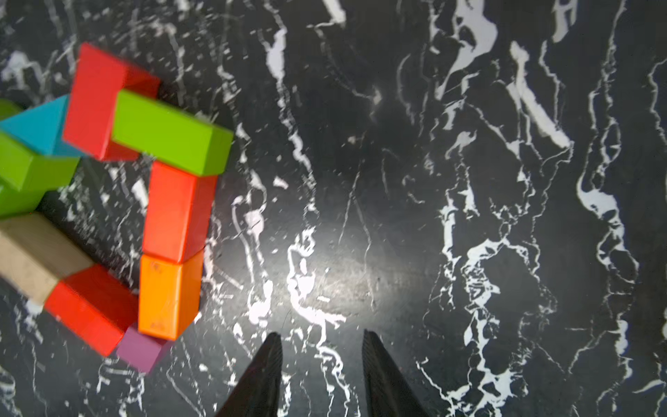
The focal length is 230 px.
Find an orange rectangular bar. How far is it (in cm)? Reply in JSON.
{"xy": [181, 193], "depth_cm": 15.0}
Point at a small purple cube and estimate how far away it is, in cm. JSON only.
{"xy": [142, 349], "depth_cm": 17.8}
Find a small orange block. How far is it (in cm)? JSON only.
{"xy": [170, 285], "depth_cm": 16.4}
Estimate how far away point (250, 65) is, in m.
0.159
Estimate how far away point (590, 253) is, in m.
0.170
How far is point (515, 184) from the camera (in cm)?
16.4
